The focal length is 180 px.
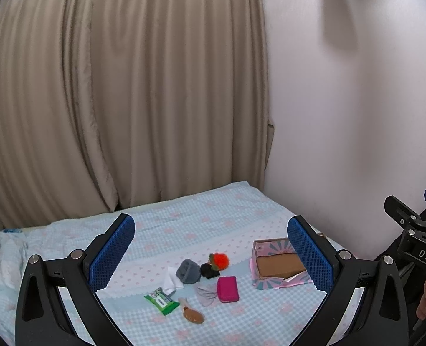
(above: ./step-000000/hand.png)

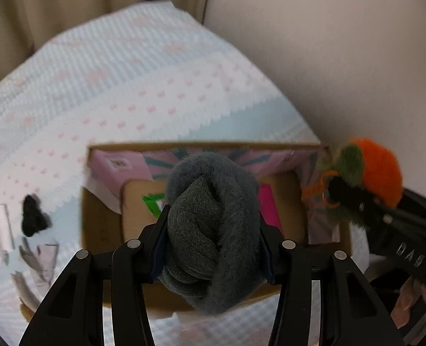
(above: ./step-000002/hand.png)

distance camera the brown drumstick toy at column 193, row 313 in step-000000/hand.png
46.3 centimetres.
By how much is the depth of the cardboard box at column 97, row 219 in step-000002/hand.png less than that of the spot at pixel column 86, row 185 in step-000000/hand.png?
63.6 centimetres.
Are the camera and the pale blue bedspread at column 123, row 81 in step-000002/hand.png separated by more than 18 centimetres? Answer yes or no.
Yes.
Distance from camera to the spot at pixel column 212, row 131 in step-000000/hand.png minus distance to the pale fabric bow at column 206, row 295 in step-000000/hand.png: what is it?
55.3 centimetres.
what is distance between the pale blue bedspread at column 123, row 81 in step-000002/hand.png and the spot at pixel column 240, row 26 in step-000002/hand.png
44.5 centimetres.
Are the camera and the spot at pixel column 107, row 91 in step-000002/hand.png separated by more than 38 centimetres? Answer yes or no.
No.
